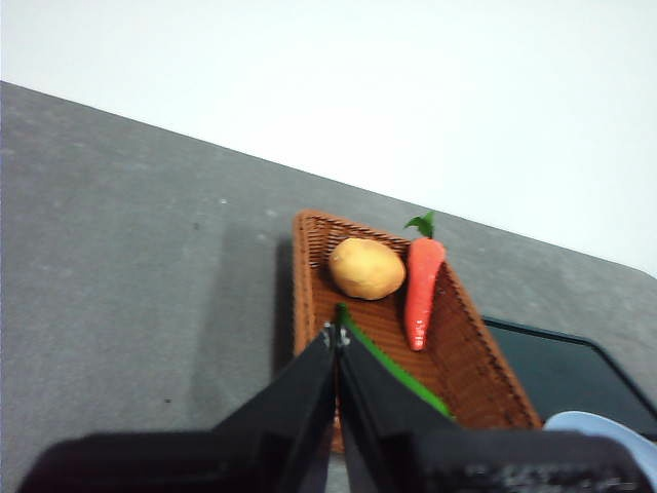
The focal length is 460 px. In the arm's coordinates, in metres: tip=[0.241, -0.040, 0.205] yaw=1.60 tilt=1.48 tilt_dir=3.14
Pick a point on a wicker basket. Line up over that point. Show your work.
Wicker basket: at (307, 277)
Going straight down, the gripper lands: below the image
Offset right in the image ≈ 0.021 m
Offset up in the image ≈ 0.249 m
Image right, in the arm's axes = (cos(yaw), sin(yaw)) = (cos(1.60), sin(1.60)) = (-0.029, 1.000)
Image up, in the arm's axes = (-sin(yaw), cos(yaw)) = (-1.000, -0.029)
Move = offset right × image right + offset up × image up = 0.021 × (-0.029, 1.000) + 0.249 × (-1.000, -0.029) = (-0.250, 0.014) m
New position = tip + move = (0.241, -0.040) + (-0.250, 0.014) = (-0.009, -0.026) m
Distance to move = √((-0.250)² + 0.014²) = 0.250 m
Lined up before moving (within 0.02 m)? 0.250 ≥ 0.02, so no
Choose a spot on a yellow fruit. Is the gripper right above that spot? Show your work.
Yellow fruit: at (368, 269)
Going straight down, the gripper lands: below the image
Offset right in the image ≈ 0.080 m
Offset up in the image ≈ 0.292 m
Image right, in the arm's axes = (cos(yaw), sin(yaw)) = (cos(1.60), sin(1.60)) = (-0.029, 1.000)
Image up, in the arm's axes = (-sin(yaw), cos(yaw)) = (-1.000, -0.029)
Move = offset right × image right + offset up × image up = 0.080 × (-0.029, 1.000) + 0.292 × (-1.000, -0.029) = (-0.294, 0.072) m
New position = tip + move = (0.241, -0.040) + (-0.294, 0.072) = (-0.053, 0.032) m
Distance to move = √((-0.294)² + 0.072²) = 0.303 m
Lined up (within 0.02 m)? 0.303 ≥ 0.02, so no
